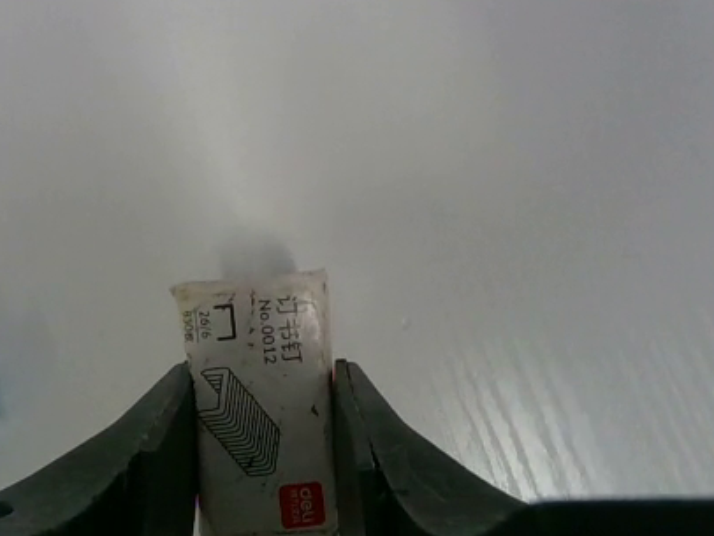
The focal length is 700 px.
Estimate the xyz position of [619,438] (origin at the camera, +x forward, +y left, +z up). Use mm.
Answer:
(162, -59, -39)

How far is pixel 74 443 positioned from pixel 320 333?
6.8 cm

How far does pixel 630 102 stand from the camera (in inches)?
6.76

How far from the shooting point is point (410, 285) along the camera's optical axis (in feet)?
0.535

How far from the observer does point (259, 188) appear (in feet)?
0.537

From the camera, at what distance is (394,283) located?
6.42 inches

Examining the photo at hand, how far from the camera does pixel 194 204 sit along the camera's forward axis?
16.2 centimetres

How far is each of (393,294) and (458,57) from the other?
5.9 cm

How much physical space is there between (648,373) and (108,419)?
124mm

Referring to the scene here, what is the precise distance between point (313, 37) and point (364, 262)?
0.184ft

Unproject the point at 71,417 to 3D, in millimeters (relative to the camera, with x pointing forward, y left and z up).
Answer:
(154, 66, -35)

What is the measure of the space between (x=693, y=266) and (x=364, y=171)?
0.260 feet

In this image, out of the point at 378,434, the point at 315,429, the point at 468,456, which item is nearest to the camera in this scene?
the point at 378,434

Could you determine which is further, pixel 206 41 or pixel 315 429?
pixel 206 41

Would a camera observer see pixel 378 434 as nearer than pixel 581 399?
Yes

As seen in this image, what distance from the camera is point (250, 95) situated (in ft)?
0.546

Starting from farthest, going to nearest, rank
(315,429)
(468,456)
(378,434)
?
(468,456) → (315,429) → (378,434)

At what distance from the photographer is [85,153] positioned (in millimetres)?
162

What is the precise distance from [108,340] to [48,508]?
0.295 ft

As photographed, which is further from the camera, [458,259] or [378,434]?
[458,259]

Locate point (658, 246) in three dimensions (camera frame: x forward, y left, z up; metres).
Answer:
(0.168, -0.070, 0.005)

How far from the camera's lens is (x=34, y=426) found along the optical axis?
15.3 centimetres

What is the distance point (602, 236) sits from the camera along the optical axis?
0.167 meters
